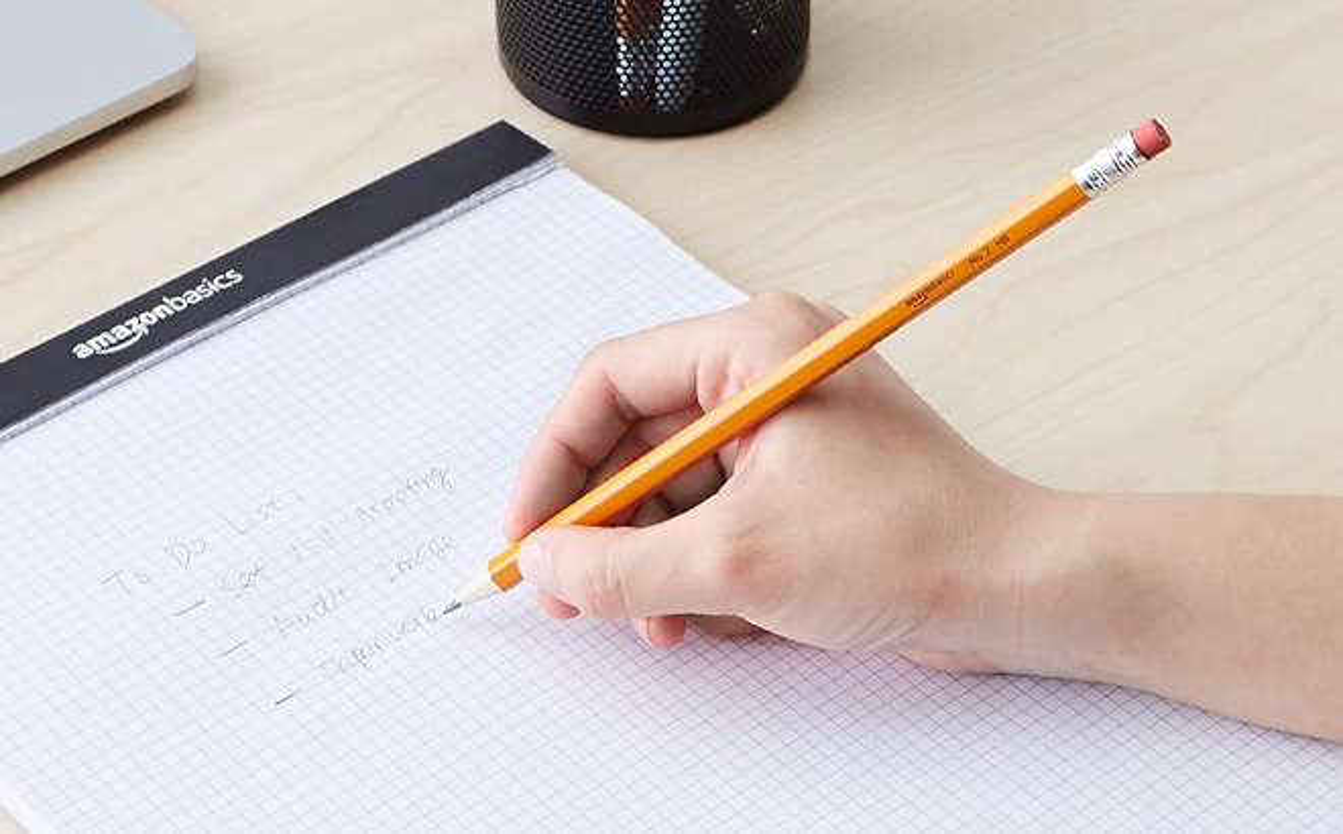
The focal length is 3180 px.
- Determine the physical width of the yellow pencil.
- approximately 0.6 cm
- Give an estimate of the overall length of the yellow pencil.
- approximately 17.5 cm
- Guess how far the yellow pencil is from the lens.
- approximately 64.6 cm
